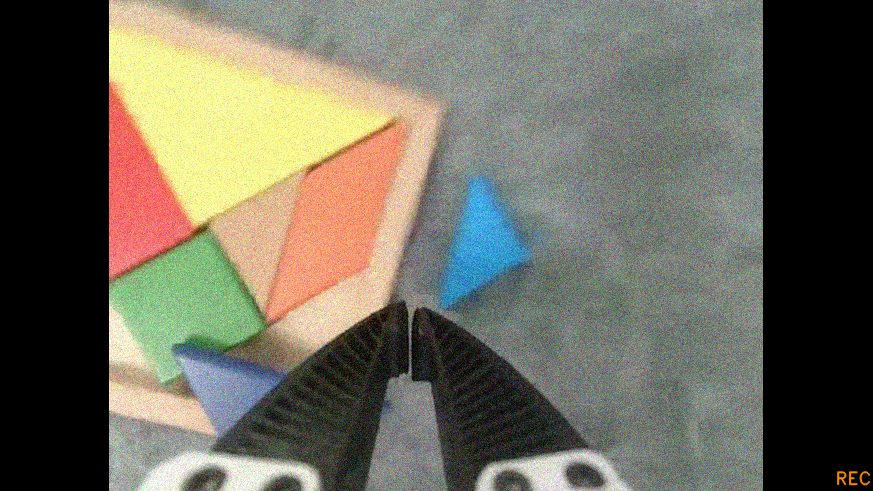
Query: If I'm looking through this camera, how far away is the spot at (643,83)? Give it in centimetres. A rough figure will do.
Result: 17 centimeters.
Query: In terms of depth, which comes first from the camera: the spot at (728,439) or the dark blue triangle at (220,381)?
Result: The dark blue triangle at (220,381).
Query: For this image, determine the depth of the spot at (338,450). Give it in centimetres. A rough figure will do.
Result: 8 centimeters.
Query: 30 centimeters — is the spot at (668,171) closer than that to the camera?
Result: Yep.
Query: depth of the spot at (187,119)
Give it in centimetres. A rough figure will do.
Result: 14 centimeters.
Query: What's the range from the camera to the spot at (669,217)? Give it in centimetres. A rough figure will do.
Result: 17 centimeters.
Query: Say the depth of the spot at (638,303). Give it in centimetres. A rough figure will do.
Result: 17 centimeters.
